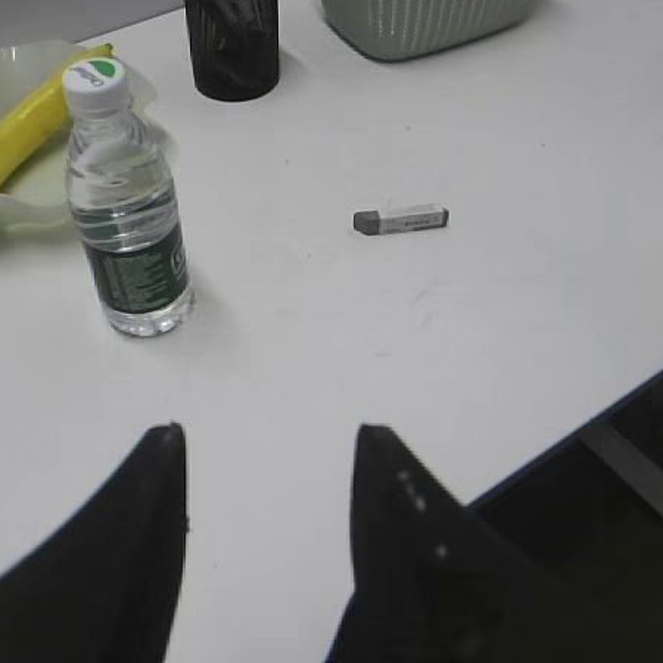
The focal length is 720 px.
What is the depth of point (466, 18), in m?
0.633
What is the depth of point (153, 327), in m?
0.447
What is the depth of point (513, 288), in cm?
46.7
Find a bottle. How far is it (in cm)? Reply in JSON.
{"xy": [128, 214], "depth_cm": 38.0}
